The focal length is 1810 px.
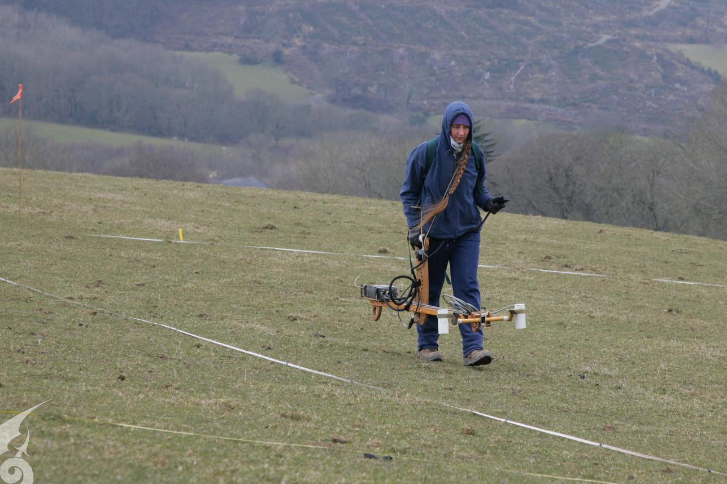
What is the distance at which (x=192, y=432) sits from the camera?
11669mm

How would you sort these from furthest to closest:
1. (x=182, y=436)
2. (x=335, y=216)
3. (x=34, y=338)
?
(x=335, y=216) → (x=34, y=338) → (x=182, y=436)

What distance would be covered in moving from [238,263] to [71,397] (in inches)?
671

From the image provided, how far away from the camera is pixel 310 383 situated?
16032 millimetres

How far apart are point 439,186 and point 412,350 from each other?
8.10 feet

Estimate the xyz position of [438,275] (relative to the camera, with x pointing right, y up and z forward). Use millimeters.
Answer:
(816, -359, 19626)

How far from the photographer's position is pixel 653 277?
34.4m

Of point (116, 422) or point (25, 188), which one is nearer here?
point (116, 422)

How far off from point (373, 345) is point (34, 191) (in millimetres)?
21049

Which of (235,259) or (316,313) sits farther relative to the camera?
(235,259)

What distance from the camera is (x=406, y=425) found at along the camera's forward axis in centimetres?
1354

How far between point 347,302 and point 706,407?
9251 millimetres

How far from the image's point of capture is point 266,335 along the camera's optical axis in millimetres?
20338

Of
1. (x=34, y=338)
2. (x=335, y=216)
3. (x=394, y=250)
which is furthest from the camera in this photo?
(x=335, y=216)

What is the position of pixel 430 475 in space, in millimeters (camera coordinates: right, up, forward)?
(401, -1393, 10780)

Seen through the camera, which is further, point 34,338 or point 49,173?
point 49,173

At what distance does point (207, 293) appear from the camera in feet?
80.8

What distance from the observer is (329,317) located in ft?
76.8

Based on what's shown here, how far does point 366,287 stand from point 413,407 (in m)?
5.50

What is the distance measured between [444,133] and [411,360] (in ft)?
8.06

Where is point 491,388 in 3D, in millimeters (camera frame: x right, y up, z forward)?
(1208, -1393, 17083)

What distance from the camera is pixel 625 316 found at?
26.9m

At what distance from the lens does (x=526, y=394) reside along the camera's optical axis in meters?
16.9
